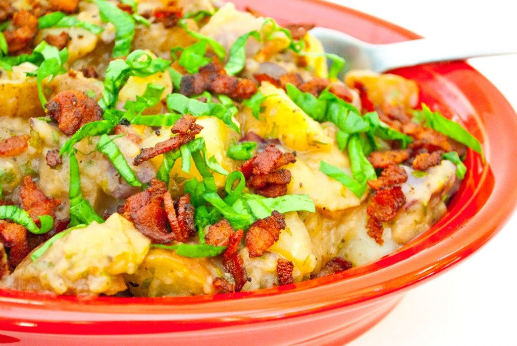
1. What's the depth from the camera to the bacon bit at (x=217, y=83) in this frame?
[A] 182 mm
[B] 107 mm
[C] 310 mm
C
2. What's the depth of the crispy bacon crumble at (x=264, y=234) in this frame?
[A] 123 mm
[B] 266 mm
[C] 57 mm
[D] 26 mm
B
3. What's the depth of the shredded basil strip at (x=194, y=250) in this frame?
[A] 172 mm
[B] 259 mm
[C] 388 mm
B
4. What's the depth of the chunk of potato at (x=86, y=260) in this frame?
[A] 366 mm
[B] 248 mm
B
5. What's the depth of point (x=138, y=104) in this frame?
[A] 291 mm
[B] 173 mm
A
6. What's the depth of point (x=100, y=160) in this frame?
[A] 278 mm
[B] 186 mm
A
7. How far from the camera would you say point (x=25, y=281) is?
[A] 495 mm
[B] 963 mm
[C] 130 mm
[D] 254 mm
D
